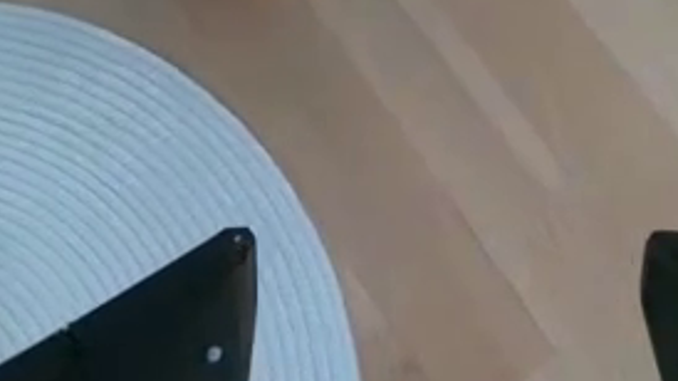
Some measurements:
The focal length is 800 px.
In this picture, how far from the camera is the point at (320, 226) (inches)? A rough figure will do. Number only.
13

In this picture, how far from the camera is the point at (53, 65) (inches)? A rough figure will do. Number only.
14

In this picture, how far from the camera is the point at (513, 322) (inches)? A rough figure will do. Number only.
12

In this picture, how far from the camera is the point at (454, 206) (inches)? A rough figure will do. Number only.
13

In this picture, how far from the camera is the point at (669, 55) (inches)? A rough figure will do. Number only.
13

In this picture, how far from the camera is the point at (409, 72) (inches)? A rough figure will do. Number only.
13

